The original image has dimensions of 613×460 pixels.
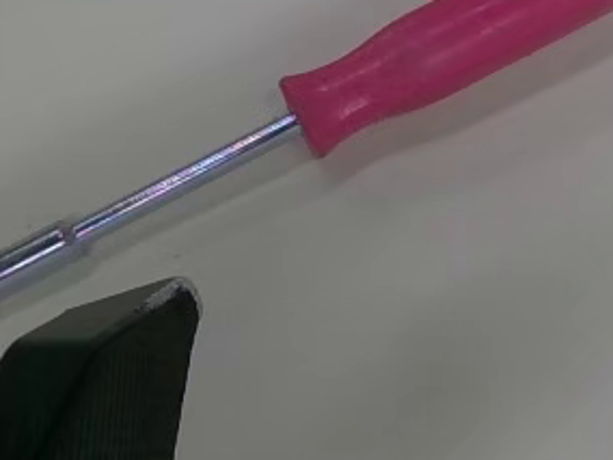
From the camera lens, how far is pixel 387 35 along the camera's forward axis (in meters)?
0.18

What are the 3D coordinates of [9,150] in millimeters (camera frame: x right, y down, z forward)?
(-64, -17, 195)

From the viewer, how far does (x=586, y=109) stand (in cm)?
19.1

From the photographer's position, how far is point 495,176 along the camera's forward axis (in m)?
0.19

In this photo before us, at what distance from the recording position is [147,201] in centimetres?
19.0

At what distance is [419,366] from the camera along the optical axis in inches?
7.16

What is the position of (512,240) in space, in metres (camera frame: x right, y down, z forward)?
(0.047, 0.003, 0.188)

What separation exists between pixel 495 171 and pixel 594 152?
0.02 meters

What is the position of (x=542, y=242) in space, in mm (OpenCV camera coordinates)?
(54, 3, 187)

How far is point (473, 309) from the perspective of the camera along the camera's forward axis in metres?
0.18

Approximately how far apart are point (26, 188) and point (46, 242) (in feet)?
0.04

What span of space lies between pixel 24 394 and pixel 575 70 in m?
0.16

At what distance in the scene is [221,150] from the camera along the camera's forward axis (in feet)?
0.62

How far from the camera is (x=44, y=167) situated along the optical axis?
0.636 ft

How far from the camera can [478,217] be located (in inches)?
7.44

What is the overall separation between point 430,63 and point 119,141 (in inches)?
2.77
